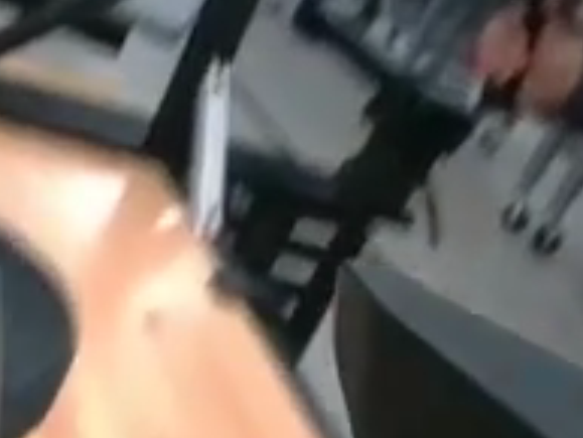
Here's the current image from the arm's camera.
Compute the depth of the point at <194, 409> in camera coordinates. Measure in centimetres. Number only.
56.9
How far does the point at <125, 397> sit from the point at <25, 363> (centimetres)? Number only.
33.4
Depth-wise, the point at <25, 363> or the point at <137, 267>: which comes first?
point at <25, 363>
Estimate depth: the point at <357, 363>. Measure in centimetres. Number only.
10.4
In terms of depth, which comes first from the camera: the point at <125, 397> or the point at <40, 28>?
point at <125, 397>
How far away does the point at <300, 285> sit from the point where this was shot (centimetres)? Number only.
100.0
